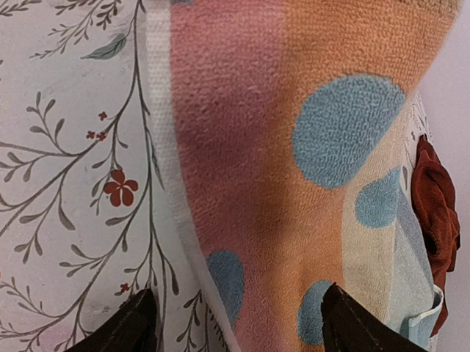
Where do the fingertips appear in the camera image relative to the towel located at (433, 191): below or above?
below
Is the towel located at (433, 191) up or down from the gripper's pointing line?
down
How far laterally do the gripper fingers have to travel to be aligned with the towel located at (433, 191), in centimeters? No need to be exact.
right: 26 centimeters
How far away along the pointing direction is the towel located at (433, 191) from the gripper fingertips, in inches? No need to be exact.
6 inches
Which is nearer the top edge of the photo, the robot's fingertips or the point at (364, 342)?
the robot's fingertips
